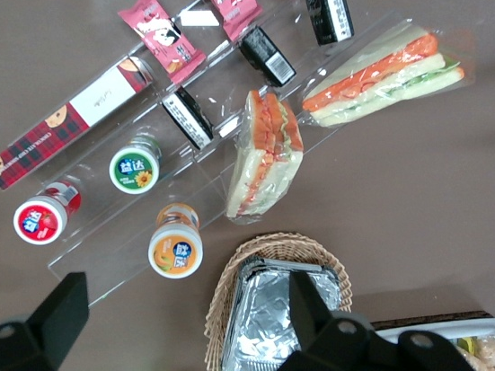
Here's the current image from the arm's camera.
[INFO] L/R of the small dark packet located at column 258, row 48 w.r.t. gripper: Right
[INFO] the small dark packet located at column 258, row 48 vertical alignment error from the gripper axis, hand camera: Up by 0.145 m
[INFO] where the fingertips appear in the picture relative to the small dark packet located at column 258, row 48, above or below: Below
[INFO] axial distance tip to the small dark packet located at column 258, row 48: 0.261 m
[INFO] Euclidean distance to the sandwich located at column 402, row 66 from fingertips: 0.281 m
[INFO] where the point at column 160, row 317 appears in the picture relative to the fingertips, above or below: Below
